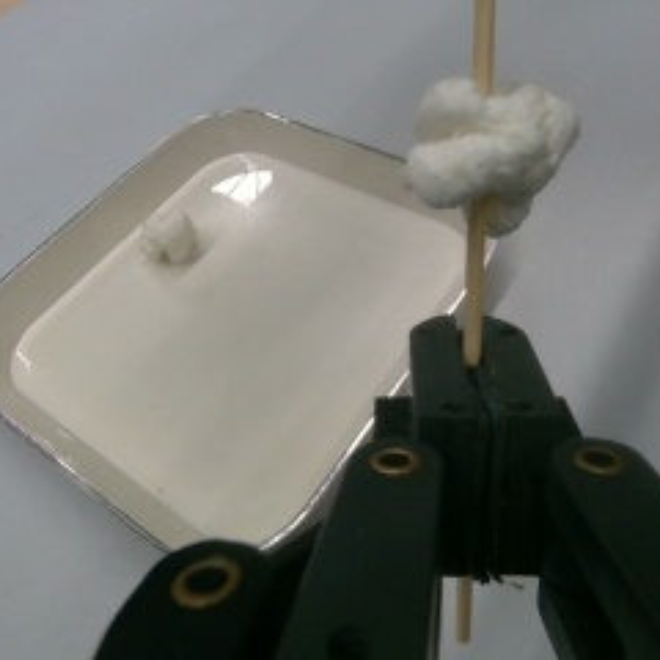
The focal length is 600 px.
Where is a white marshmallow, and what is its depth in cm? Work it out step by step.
Position in the image: (496, 141)
Opposite edges: (418, 113), (548, 178)
Size in the image = √((548 - 418)² + (178 - 113)²) = 145 px
Actual size ≈ 2.3 cm
Distance from the camera = focal length · actual size / size in the image = 600 · 2.3 / 145 = 9.5 cm
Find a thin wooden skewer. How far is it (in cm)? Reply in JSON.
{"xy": [479, 213], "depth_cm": 9.5}
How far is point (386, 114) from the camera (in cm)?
27.0
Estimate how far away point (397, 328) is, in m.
0.202
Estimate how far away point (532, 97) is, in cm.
8.9
